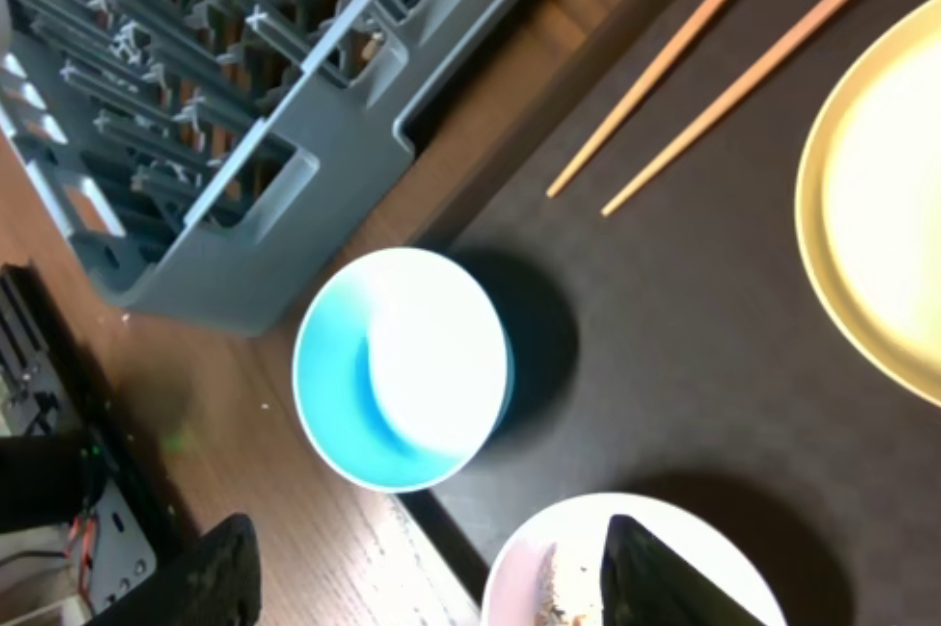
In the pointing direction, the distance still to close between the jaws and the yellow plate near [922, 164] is 19.2 cm.
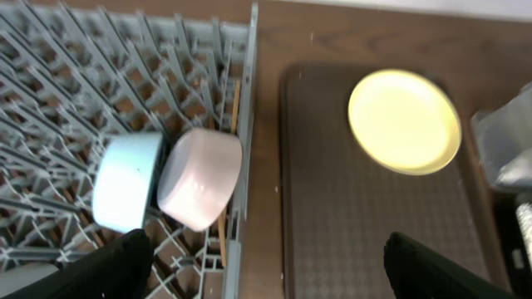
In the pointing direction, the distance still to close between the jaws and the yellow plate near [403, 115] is 36.2 cm.
